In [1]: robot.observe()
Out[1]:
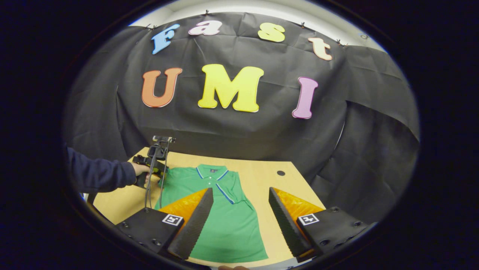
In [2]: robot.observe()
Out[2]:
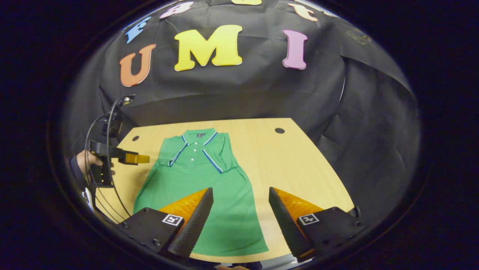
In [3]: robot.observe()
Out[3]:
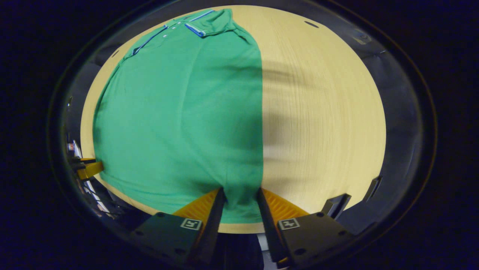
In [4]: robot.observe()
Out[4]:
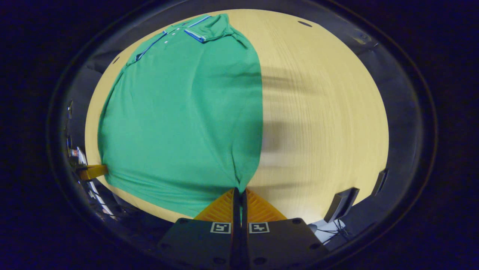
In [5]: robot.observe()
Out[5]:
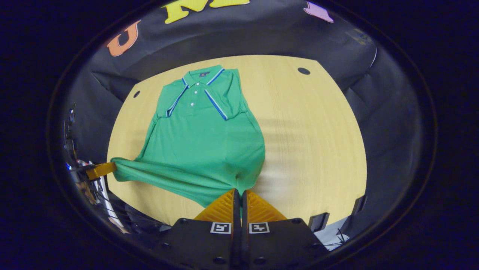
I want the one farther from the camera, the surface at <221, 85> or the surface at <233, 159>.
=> The surface at <221, 85>.
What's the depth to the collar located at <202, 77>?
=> Approx. 40.1 cm.
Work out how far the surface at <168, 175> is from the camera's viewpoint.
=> Approx. 24.6 cm.
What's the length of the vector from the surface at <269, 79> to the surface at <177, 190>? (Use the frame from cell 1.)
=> Approx. 79.7 cm.
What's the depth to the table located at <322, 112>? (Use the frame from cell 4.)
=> Approx. 13.2 cm.
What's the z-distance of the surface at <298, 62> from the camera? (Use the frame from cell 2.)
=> Approx. 46.2 cm.
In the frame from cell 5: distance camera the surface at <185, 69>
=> Approx. 44.8 cm.
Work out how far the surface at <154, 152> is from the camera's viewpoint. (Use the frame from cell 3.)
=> Approx. 12.7 cm.
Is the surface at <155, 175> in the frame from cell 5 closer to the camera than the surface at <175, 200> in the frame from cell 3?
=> Nope.
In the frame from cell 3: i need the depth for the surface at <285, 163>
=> Approx. 13.0 cm.
